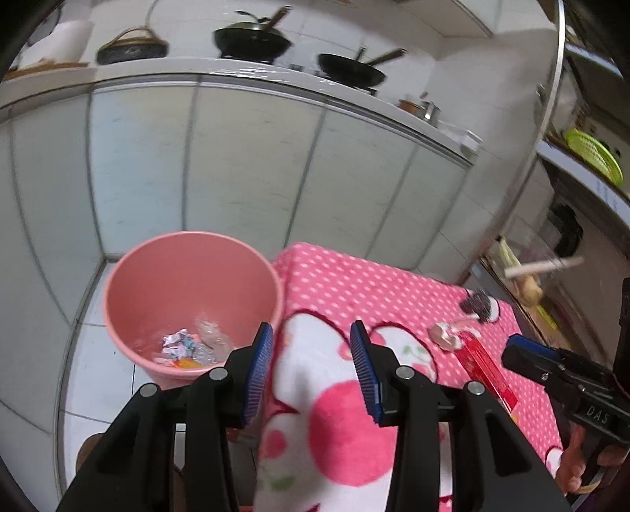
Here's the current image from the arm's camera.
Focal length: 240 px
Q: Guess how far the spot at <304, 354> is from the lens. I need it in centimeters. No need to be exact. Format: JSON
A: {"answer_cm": 24}
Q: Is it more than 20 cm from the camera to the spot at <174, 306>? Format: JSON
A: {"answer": true}
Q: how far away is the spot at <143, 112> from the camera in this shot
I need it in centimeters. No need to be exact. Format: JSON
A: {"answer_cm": 47}
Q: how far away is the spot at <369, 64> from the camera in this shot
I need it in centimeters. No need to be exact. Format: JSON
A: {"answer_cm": 66}
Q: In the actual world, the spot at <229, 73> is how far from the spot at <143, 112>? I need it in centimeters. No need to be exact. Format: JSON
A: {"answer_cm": 28}
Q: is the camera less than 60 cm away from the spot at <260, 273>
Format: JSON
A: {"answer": true}
